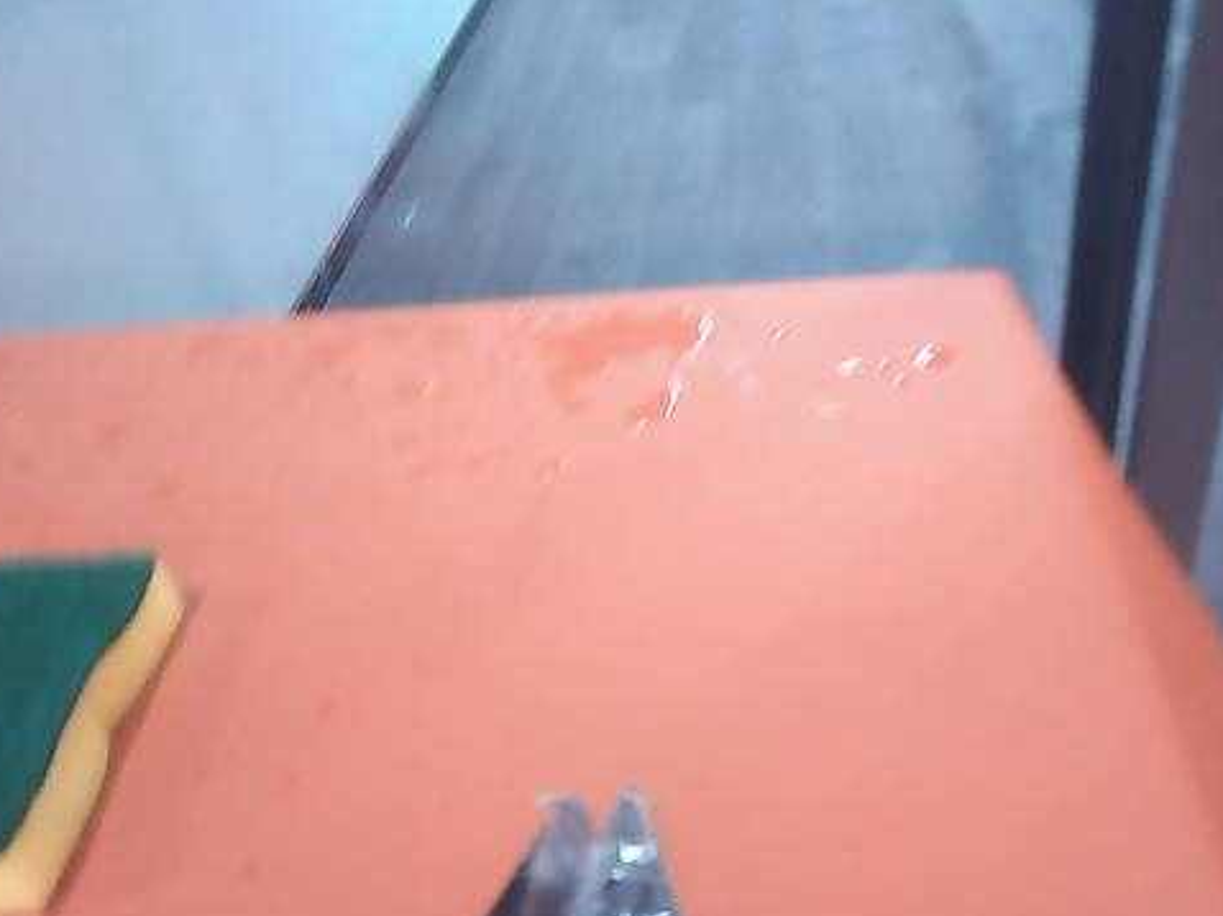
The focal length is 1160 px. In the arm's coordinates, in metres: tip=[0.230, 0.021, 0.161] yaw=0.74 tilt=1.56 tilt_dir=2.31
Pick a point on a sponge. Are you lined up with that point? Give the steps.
Sponge: pixel (11, 717)
Where the gripper would land, going straight down: below the image
Gap right in the image ~ -0.200 m
Gap up in the image ~ 0.150 m
Image right, in the arm's axes = (cos(yaw), sin(yaw)) = (cos(0.74), sin(0.74)) = (0.738, 0.674)
Image up, in the arm's axes = (-sin(yaw), cos(yaw)) = (-0.674, 0.738)
Move = gap right * image right + gap up * image up = -0.200 * (0.738, 0.674) + 0.150 * (-0.674, 0.738) = (-0.249, -0.024) m
Target = tip + move = (0.230, 0.021) + (-0.249, -0.024) = (-0.019, -0.003) m
Length of the move = sqrt((-0.249)**2 + (-0.024)**2) = 0.250 m
Lined up (within 0.02 m)? 0.250 >= 0.02, so no
